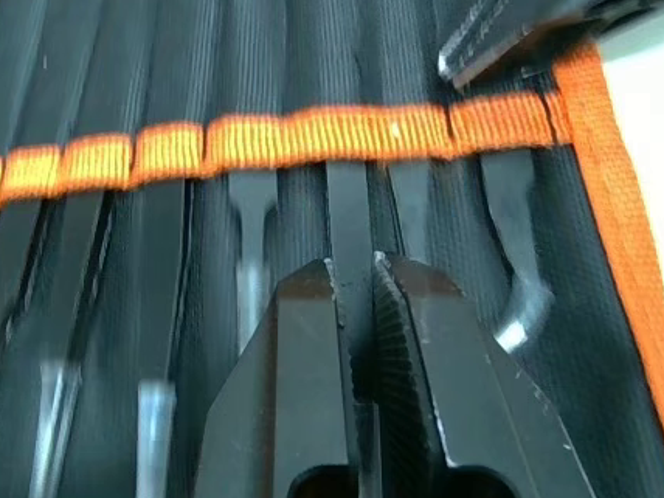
Compute the depth of the tweezers @ (250, 235) in camera coordinates. (in cm)
Answer:
10.6 centimetres
Along the viewing direction, how far away is the spot at pixel (155, 34) (cm)?
Answer:
12.4 centimetres
From the camera's viewpoint, is the spot at pixel (520, 179) closer in than the spot at pixel (238, 376)?
Answer:
No
Which lies at the greater depth: the spot at pixel (208, 224) or the spot at pixel (477, 371)?
Answer:
The spot at pixel (208, 224)
how far apart the spot at pixel (477, 371) and the tweezers @ (250, 235)
(in cm)
Answer:
5.1 centimetres
Which one is more distant from the lens: the spot at pixel (594, 410) or the spot at pixel (191, 3)?
Answer:
The spot at pixel (191, 3)
